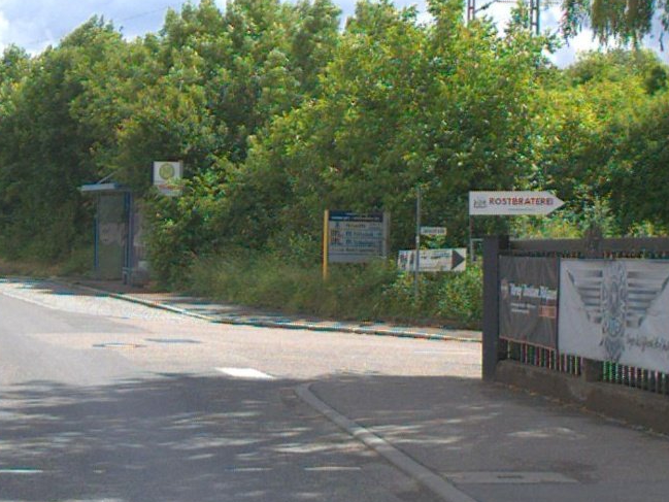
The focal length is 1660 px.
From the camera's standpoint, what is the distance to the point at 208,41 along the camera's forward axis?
4948 centimetres

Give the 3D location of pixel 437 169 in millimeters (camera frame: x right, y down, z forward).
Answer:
(2260, -1719, 37304)

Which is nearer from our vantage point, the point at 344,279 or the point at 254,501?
the point at 254,501

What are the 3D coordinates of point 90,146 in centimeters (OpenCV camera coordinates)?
(-896, -364, 6051)

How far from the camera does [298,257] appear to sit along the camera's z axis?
39.0 metres

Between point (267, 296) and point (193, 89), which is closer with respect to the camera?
point (267, 296)

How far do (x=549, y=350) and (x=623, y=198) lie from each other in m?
22.1

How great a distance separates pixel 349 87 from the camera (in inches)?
1438

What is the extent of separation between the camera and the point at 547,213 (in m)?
34.1

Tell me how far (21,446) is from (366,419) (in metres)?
3.04

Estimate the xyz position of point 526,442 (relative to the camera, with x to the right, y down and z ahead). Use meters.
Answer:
(1.33, 1.29, 11.94)

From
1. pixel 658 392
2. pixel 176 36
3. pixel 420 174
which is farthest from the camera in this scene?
pixel 176 36

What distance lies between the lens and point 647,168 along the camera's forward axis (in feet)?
123

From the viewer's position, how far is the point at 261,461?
11.1 meters

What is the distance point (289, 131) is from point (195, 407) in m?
24.1

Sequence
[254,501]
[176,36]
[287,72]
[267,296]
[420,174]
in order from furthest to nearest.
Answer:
[176,36]
[287,72]
[267,296]
[420,174]
[254,501]

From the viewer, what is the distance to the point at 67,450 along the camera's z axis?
1157 cm

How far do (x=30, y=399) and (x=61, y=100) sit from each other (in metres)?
46.1

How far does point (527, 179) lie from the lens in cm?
3681

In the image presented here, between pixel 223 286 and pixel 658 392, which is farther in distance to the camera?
pixel 223 286

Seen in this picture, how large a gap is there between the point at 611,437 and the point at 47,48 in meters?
53.6

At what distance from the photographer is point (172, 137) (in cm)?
4584

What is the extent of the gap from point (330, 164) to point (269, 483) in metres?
29.1
